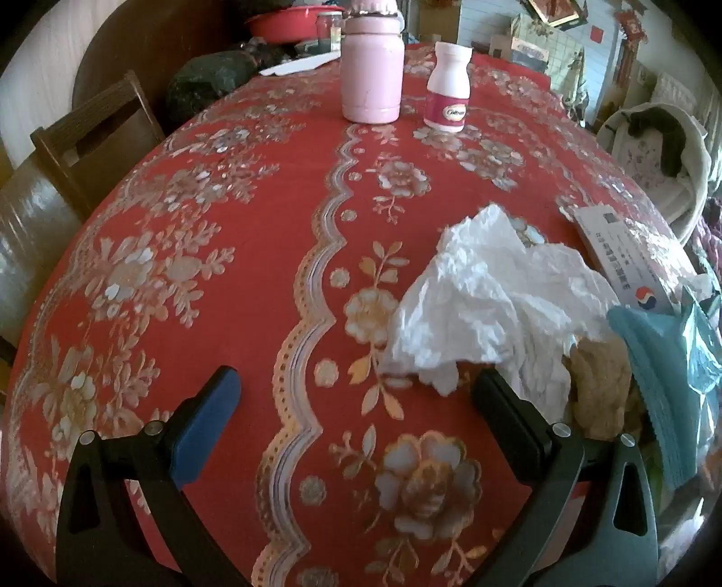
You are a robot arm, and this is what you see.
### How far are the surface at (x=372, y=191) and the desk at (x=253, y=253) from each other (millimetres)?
About 96 millimetres, straight-line.

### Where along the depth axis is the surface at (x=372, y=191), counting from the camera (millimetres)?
I'd estimate 193 millimetres.

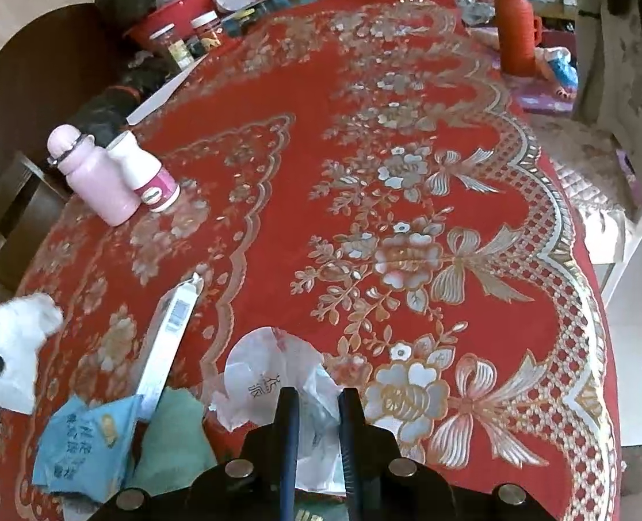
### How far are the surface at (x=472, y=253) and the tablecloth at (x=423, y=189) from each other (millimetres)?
About 80 millimetres, straight-line.

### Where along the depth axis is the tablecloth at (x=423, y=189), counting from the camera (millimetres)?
I'd estimate 293 millimetres.

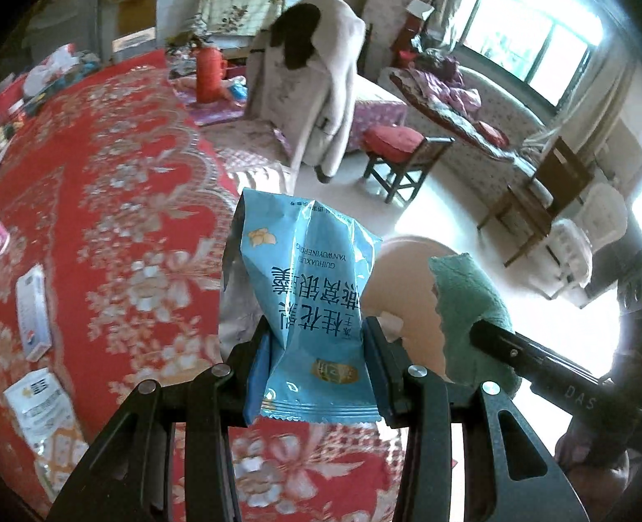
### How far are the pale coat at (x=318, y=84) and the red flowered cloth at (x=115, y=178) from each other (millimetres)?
About 517 millimetres, straight-line.

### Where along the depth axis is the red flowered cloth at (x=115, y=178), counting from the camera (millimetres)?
I'd estimate 277 millimetres.

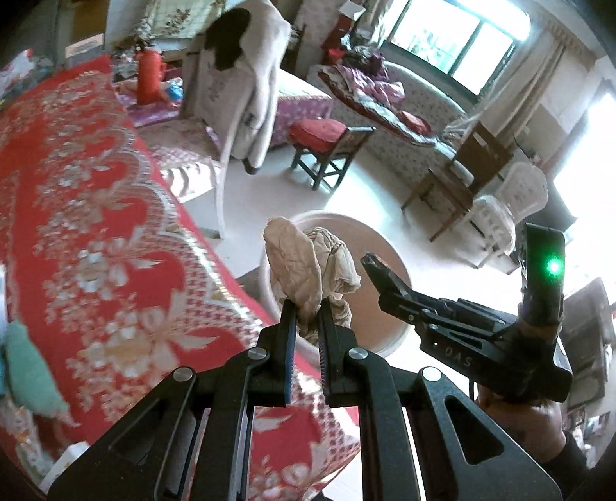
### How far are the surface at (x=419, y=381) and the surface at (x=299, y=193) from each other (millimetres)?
About 1501 millimetres, straight-line.

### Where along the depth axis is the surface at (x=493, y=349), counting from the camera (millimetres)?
I'd estimate 104 millimetres.

